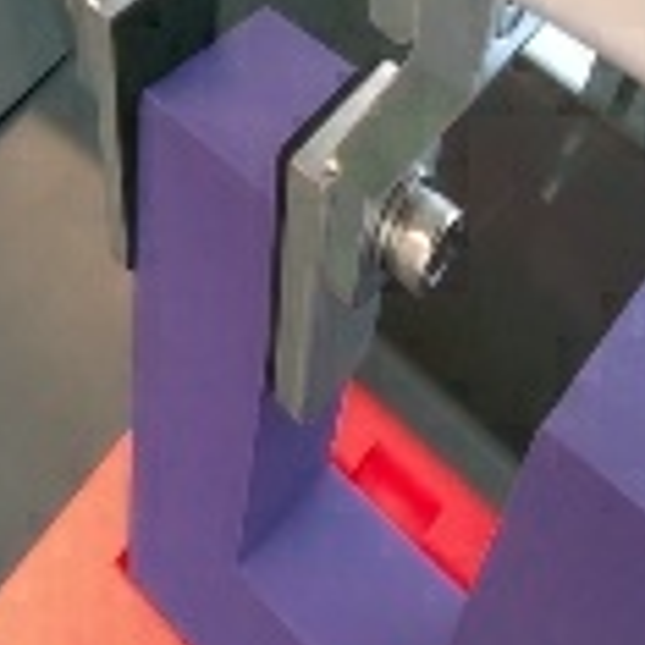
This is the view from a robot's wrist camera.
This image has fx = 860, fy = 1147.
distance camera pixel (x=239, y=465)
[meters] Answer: Maybe 0.153 meters.
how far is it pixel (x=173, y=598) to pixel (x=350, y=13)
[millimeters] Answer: About 321 millimeters apart.
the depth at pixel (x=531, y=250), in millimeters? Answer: Looks like 450 millimeters.
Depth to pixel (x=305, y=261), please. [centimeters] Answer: The depth is 12.0 centimeters.
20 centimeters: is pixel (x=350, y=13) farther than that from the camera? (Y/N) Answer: Y
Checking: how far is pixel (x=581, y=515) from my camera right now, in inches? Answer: Somewhere near 4.4 inches.
